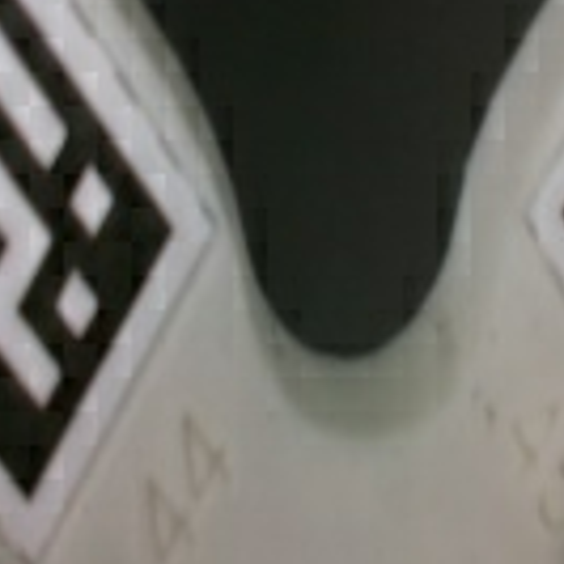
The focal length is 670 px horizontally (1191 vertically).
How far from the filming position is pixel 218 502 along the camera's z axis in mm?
68

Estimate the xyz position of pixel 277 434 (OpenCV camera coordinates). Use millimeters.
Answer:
(0, 8, 67)

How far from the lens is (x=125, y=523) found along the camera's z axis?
68 mm

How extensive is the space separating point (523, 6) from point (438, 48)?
0.067 ft

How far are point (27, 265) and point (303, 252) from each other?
0.339 ft

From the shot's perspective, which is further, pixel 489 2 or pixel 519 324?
pixel 489 2

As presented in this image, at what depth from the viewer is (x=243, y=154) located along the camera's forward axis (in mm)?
156

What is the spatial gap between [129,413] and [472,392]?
0.111 ft

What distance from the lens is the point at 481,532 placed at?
2.76 inches

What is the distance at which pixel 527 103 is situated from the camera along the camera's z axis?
65mm

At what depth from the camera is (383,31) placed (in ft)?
0.502

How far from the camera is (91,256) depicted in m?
0.062

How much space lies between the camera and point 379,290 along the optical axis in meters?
0.162

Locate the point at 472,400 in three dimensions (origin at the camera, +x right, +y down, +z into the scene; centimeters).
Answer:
(1.9, 0.7, 6.7)

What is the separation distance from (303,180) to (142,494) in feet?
0.316

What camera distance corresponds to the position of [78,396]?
0.064m

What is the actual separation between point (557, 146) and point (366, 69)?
9.5 cm

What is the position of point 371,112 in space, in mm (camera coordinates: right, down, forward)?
(21, -22, 156)

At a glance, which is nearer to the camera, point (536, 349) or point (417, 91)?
point (536, 349)

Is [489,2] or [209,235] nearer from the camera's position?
[209,235]
